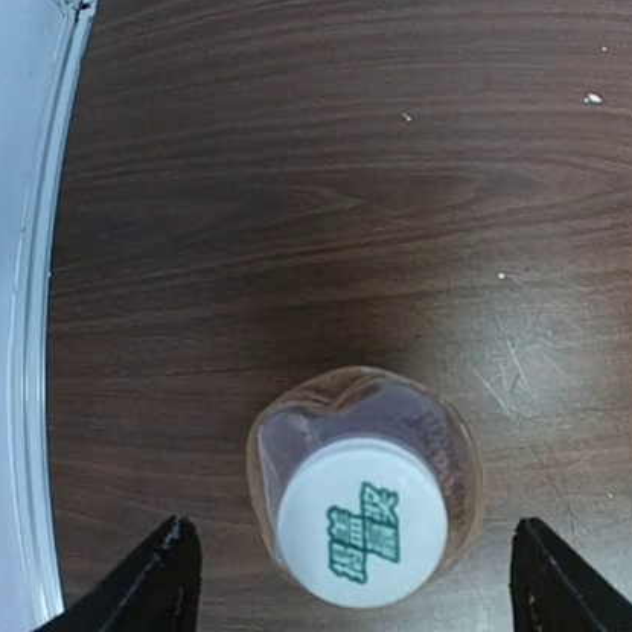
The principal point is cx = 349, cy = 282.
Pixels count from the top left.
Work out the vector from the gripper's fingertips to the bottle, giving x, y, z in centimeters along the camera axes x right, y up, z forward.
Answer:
0.1, 2.2, -1.1
